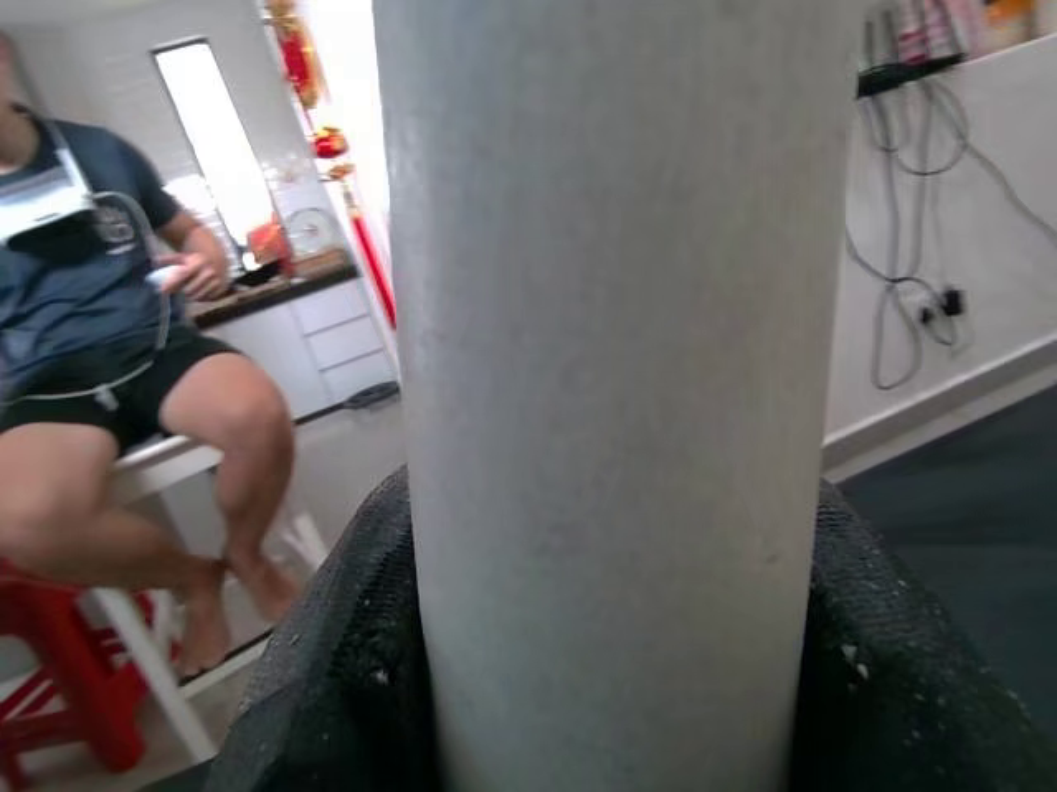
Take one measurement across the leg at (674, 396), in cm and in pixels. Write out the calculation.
True size ≈ 3.7 cm
Opposite edges: (405, 396), (826, 396)
Apparent size = 826 - 405 = 421 px
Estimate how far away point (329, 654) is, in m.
0.058
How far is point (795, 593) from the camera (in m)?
0.058
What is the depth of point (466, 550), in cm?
5.6
